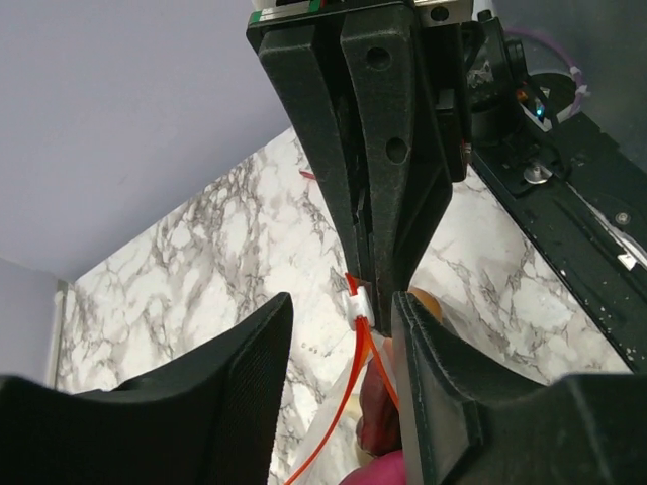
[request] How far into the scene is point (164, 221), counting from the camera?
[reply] 78.5 cm
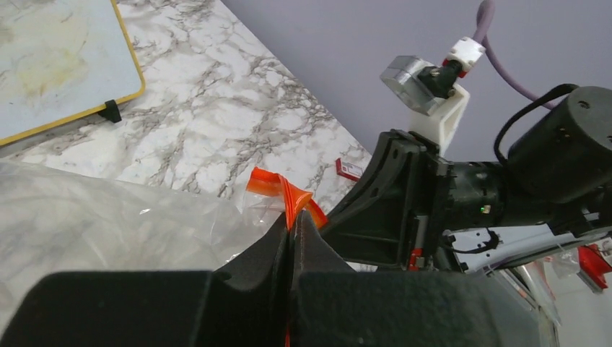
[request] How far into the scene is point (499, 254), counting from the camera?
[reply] 47.1 cm
